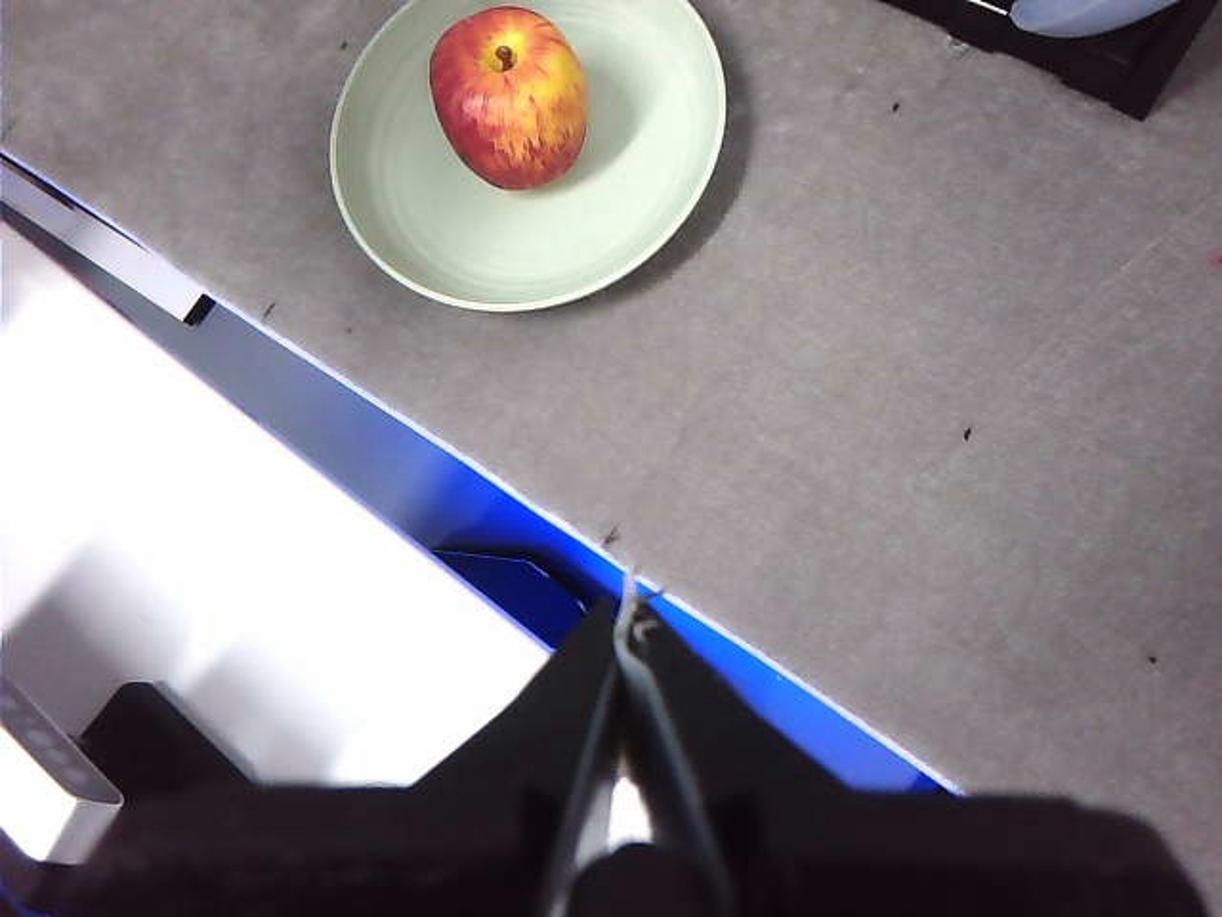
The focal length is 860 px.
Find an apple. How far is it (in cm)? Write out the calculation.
Position in the image: (506, 81)
Edges: (439, 122), (582, 74)
Size in the image = √((582 - 439)² + (122 - 74)²) = 151 px
Real size ≈ 6.8 cm
Distance from the camera = focal length · real size / size in the image = 860 · 6.8 / 151 = 38.7 cm
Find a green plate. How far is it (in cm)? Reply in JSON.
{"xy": [468, 243], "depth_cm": 43.2}
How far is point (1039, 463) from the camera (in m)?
0.367
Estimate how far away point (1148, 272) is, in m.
0.378
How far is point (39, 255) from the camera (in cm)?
47.4
